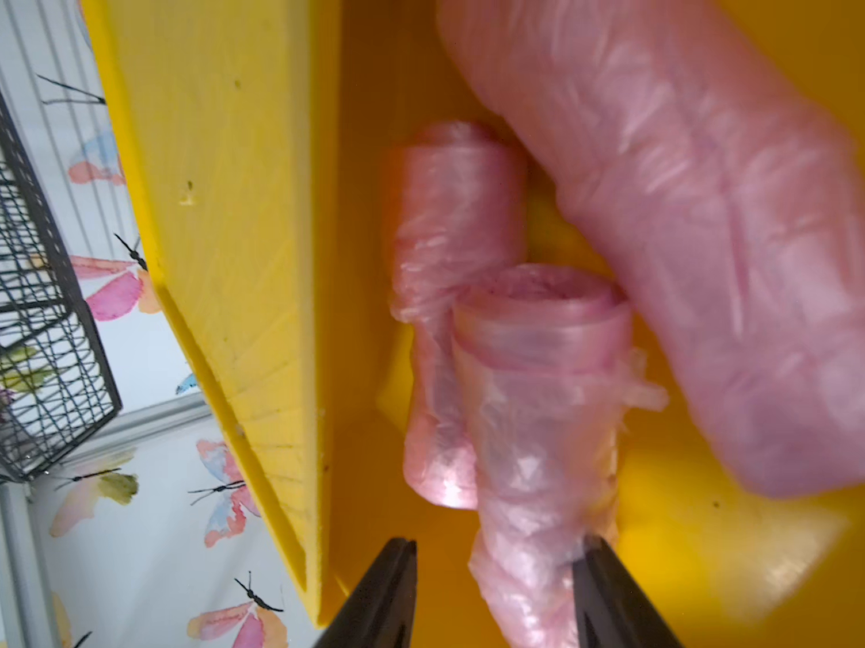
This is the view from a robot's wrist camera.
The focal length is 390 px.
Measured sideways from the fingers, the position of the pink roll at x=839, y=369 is 0.045 meters right.
